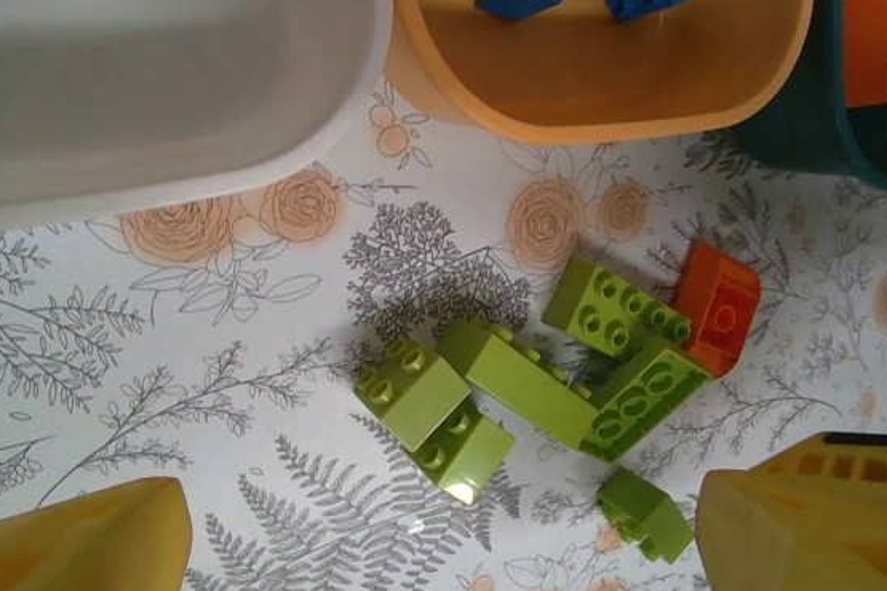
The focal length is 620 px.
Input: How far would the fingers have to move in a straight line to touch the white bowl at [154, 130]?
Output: 16.4 cm.
